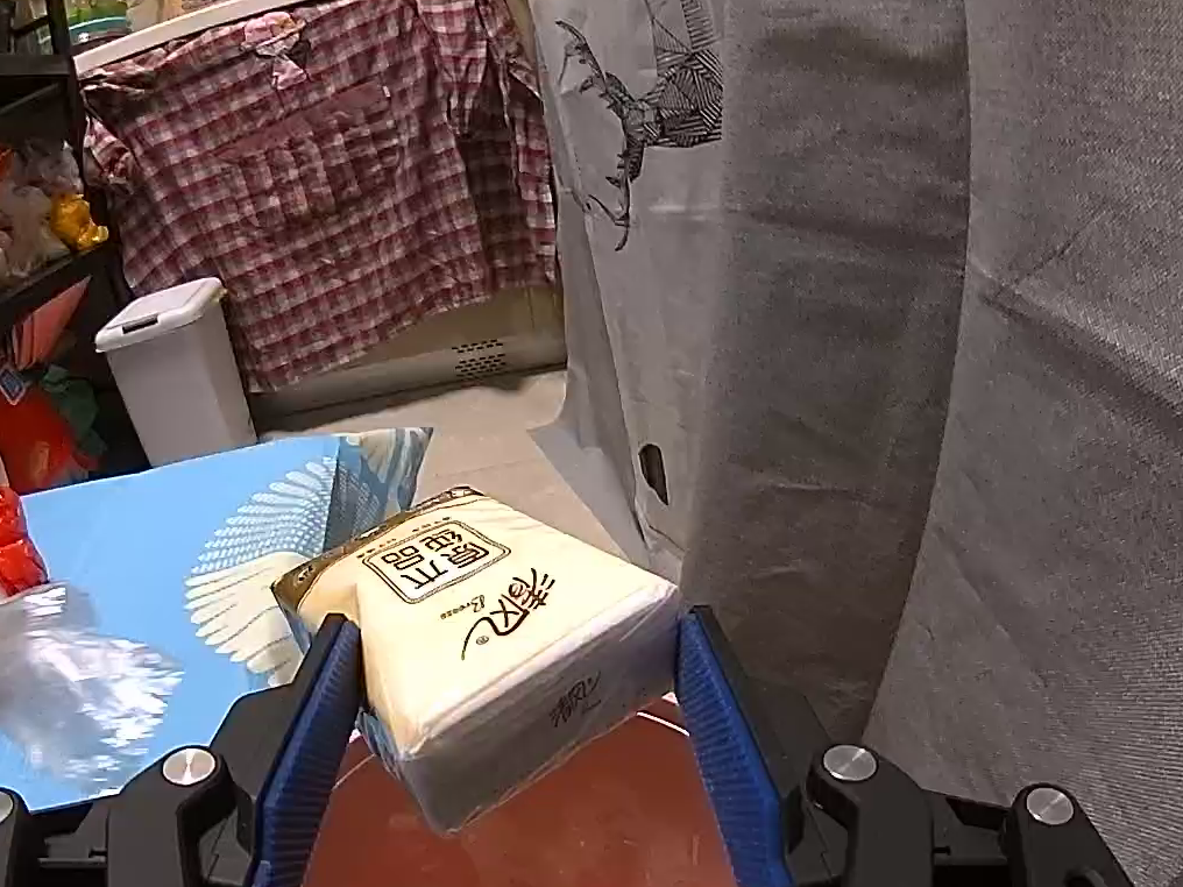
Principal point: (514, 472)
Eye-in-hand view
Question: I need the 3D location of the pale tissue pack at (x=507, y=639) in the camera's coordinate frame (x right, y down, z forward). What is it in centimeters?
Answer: (-0.1, 2.9, 11.0)

